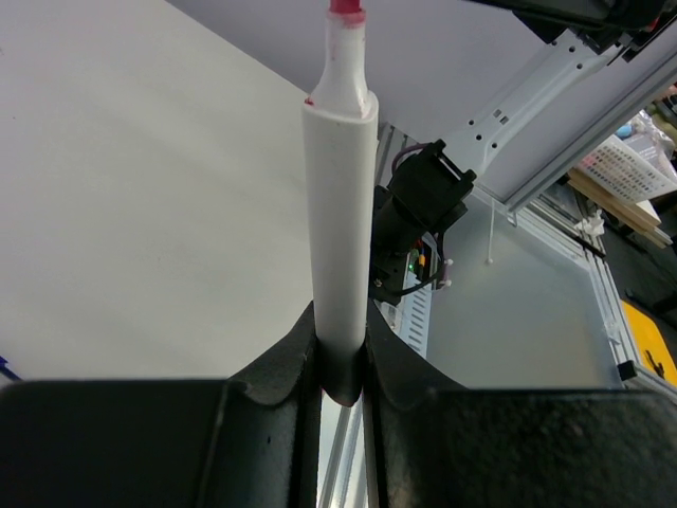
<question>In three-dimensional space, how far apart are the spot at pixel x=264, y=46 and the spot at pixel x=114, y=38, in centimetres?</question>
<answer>Around 26.1 cm.</answer>
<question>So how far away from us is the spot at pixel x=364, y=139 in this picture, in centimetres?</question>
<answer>That's 7.1 cm.</answer>
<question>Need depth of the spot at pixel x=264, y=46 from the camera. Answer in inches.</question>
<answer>Approximately 28.2 in.</answer>
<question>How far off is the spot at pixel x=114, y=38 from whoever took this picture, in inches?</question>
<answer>20.7 in from the camera.</answer>
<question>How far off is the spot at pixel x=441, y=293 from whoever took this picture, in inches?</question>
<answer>Around 22.1 in.</answer>
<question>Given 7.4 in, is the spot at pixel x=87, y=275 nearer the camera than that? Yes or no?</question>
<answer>No</answer>
